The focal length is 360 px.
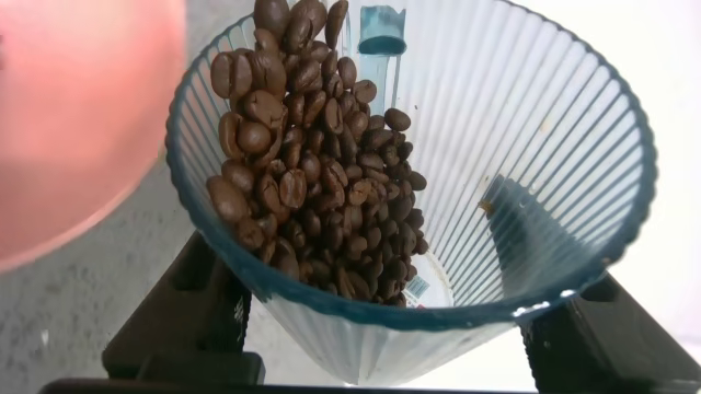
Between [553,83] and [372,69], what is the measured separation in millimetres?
62

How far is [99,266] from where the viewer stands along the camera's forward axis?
7.17 inches

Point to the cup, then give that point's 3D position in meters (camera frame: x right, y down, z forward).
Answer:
(526, 164), at (0.059, -0.012, 0.117)

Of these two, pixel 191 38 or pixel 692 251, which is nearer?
pixel 191 38

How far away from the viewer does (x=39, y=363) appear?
0.16 metres

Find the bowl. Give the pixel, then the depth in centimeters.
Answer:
(76, 120), 12.9 centimeters

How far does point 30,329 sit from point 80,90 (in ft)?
0.35

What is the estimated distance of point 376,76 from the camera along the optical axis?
0.14m

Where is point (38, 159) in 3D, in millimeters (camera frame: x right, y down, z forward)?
(-108, -15, 123)

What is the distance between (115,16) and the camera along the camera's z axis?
133mm

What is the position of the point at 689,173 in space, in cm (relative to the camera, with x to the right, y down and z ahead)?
(38.5, -3.1, 39.7)

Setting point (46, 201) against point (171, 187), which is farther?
point (171, 187)

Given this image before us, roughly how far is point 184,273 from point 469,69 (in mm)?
112

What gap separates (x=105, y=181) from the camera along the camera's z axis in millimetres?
117

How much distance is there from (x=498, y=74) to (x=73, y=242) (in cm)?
20.0

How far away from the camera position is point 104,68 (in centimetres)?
13.2

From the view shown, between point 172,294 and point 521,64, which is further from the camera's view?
point 521,64

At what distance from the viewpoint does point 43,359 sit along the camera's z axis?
159 mm

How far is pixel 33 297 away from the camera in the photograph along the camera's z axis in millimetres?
154
